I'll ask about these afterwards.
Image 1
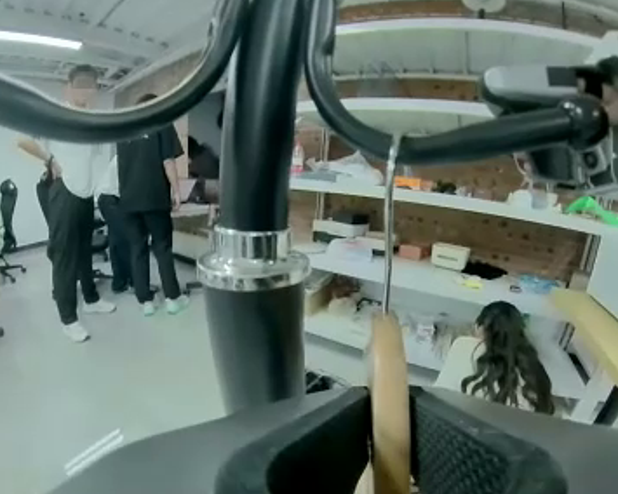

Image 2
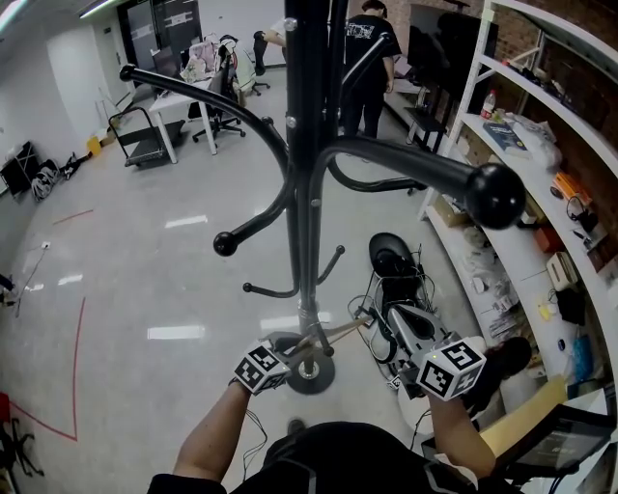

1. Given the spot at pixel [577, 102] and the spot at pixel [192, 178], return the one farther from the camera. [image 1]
The spot at pixel [192, 178] is farther.
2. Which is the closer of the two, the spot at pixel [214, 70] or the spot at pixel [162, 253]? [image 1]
Pretty sure it's the spot at pixel [214, 70].
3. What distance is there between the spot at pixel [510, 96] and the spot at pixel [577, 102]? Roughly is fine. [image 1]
About 2 inches, straight-line.
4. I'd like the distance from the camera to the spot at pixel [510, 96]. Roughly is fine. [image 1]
Estimated at 6 inches.
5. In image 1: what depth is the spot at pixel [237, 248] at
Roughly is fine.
That's 4 inches.
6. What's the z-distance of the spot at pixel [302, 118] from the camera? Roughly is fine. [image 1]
Looks like 63 inches.
